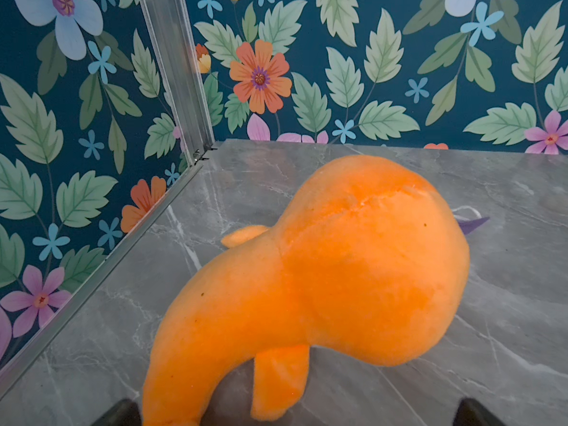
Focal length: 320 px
The distance from the camera to pixel (219, 199) is 378 mm.
The distance of pixel (219, 199) from pixel (112, 197) is about 118 mm.
The distance separating pixel (356, 112) and pixel (490, 359) is roughly 333 mm.
Pixel (490, 359) sits 192 mm from the camera.
Going straight from pixel (168, 178) to pixel (531, 395) covers 442 mm.
From where the picture was taken, pixel (531, 395) is about 173 mm away.
